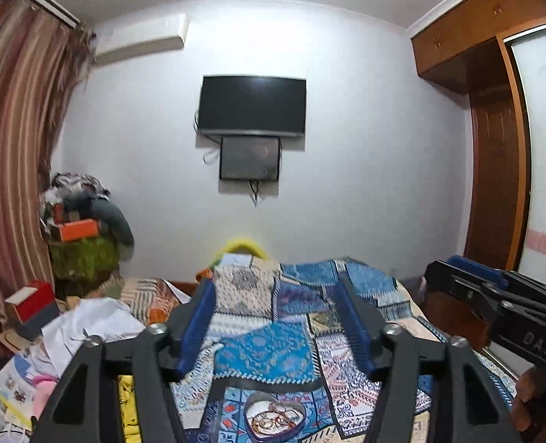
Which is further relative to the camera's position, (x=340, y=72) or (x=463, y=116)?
(x=463, y=116)

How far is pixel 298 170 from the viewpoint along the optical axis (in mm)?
1654

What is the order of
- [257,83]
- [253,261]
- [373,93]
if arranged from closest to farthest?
1. [253,261]
2. [257,83]
3. [373,93]

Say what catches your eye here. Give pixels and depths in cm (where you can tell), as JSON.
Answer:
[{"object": "purple heart-shaped box", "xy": [275, 418], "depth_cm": 28.3}, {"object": "wooden wardrobe", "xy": [496, 146]}, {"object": "patchwork bedspread", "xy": [271, 350], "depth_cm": 48.5}]

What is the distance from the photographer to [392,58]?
154.0 centimetres

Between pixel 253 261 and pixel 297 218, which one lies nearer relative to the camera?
pixel 253 261

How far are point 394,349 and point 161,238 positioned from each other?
1818 millimetres

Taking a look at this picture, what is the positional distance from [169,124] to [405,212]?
1977mm

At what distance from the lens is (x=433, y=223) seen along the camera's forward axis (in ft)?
5.938

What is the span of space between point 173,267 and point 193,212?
46.6cm

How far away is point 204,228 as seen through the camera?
167.4 centimetres

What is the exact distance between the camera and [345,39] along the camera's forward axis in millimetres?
1490

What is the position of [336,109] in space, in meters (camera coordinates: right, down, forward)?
(0.469, -0.836, 1.594)

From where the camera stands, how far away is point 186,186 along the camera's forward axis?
161.2 centimetres

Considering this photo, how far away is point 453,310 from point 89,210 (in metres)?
3.019

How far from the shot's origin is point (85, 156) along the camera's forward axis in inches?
58.38

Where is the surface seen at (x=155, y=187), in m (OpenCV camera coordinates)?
(-0.861, -0.254, 1.593)

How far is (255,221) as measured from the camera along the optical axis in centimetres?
169.7
